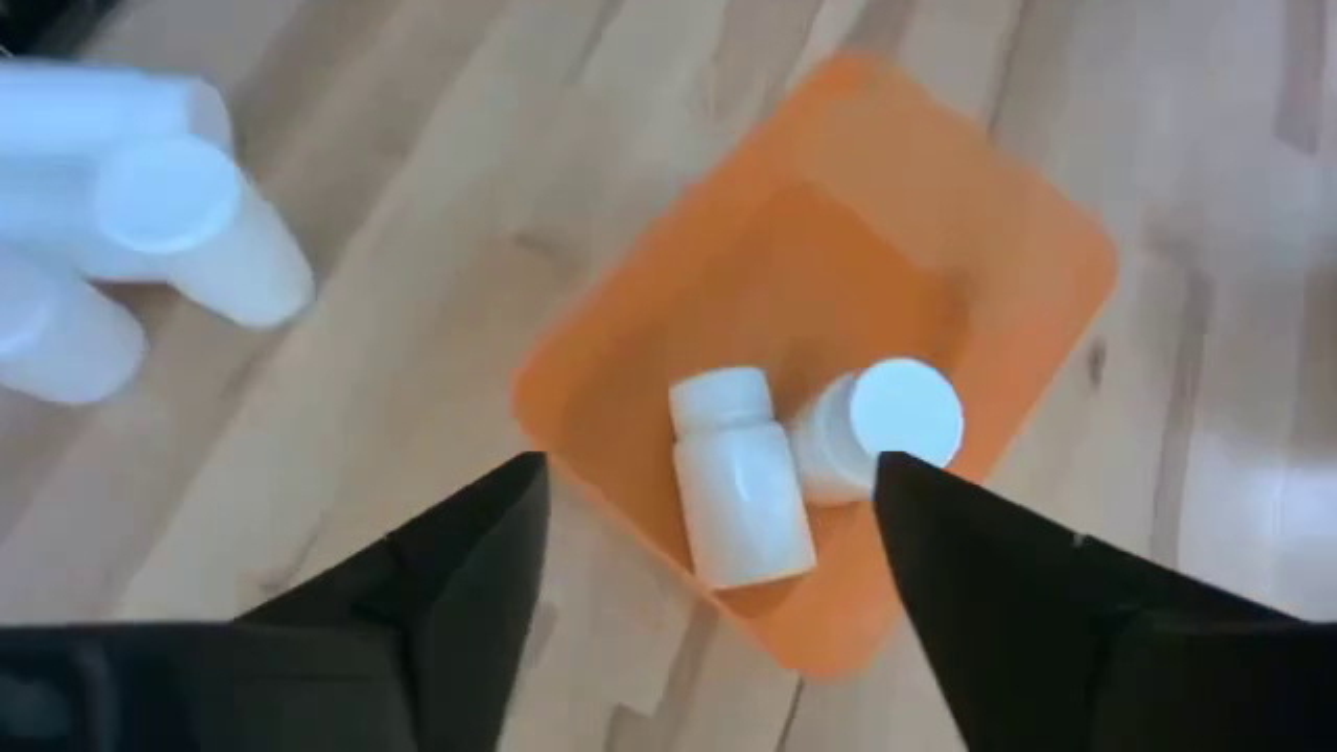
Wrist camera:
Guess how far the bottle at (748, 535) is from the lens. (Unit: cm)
It's about 21.5 centimeters away.

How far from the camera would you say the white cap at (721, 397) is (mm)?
Its depth is about 228 millimeters.

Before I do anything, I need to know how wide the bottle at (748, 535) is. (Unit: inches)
About 1.5 inches across.

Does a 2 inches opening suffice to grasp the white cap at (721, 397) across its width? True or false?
true

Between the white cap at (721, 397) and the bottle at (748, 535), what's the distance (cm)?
Just about 4.6 centimeters.

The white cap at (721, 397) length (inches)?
close to 1.3 inches

